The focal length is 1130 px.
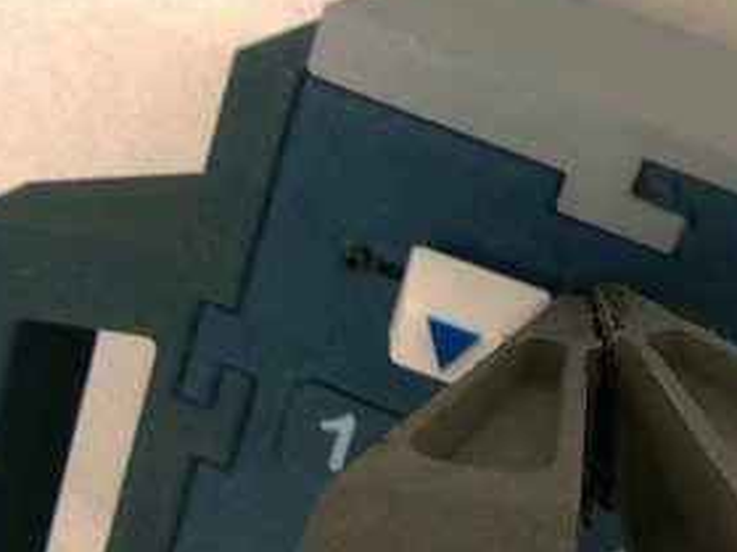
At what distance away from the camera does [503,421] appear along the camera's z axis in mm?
100

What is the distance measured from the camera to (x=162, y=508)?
0.177 m

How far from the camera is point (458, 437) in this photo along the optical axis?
0.096 meters

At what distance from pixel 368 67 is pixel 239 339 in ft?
0.145

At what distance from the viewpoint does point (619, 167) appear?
0.137 meters

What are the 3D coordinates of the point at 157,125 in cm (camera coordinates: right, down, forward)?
(-4.6, -3.4, 25.5)

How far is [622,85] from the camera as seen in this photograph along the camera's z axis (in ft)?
0.477

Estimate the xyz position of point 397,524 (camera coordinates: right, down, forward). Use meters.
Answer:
(0.002, 0.017, 0.079)

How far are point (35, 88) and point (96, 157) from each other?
0.067ft

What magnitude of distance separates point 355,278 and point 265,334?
0.64 inches

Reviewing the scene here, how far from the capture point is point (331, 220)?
0.152m

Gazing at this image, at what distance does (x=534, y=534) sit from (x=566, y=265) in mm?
71

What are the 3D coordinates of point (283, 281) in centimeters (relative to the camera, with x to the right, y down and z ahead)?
(-1.1, 0.0, 15.7)

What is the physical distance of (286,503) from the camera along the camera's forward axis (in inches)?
6.70

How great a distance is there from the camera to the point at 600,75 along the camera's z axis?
148 millimetres

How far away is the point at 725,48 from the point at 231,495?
11.4 centimetres

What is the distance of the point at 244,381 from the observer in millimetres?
165
